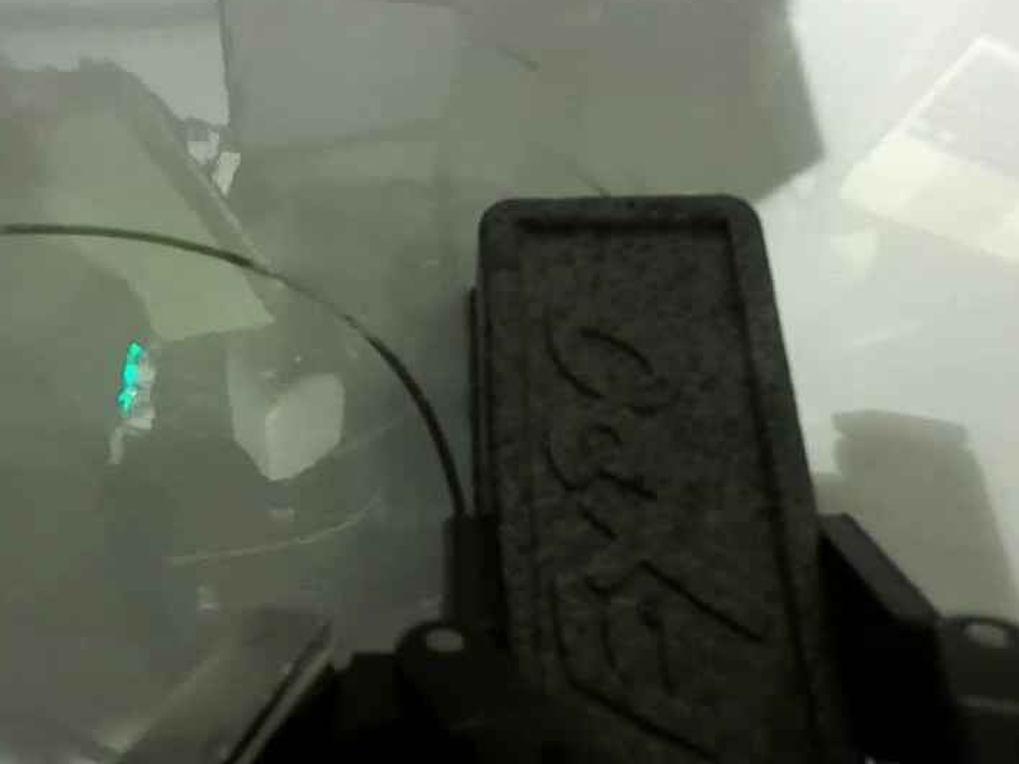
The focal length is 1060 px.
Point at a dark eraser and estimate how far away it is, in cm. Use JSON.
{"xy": [644, 433], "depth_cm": 16.4}
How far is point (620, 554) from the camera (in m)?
0.154
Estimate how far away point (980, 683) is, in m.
0.112
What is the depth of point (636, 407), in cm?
16.6
